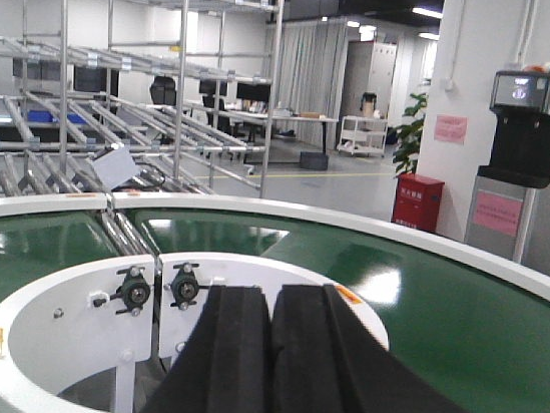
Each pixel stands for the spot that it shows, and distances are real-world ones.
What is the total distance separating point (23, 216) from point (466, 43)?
3.149 metres

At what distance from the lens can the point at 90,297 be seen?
956mm

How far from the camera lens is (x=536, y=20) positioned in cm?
309.4

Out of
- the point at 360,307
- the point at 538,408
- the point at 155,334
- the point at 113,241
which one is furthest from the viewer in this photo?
the point at 113,241

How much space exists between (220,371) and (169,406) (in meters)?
0.012

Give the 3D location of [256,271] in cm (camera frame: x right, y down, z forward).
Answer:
(-4.0, 14.1, 107.7)

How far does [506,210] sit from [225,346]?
3043 mm

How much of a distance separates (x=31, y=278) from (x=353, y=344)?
1.026 metres

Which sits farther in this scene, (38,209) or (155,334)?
(38,209)

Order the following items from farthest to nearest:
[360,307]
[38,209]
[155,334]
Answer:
[38,209] > [155,334] > [360,307]

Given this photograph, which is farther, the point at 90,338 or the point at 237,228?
the point at 237,228

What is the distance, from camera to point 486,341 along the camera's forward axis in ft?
3.045

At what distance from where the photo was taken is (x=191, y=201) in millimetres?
1561

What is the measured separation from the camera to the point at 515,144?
9.406 ft

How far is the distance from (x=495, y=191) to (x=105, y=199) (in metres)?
2.273

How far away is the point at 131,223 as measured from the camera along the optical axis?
137.4 cm

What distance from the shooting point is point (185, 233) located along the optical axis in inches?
52.74

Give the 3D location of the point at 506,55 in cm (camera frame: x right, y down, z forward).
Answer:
(150.9, -98.7, 324.0)

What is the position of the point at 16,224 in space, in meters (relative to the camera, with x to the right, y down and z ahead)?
(-0.668, 0.045, 1.277)

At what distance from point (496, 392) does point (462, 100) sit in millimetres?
3099

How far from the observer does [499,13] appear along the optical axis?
10.656 ft

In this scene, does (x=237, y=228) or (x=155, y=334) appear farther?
(x=237, y=228)

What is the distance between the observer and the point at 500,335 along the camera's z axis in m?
0.960
